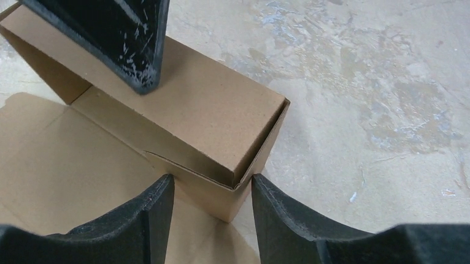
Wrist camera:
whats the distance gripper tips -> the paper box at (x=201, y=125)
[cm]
3.6
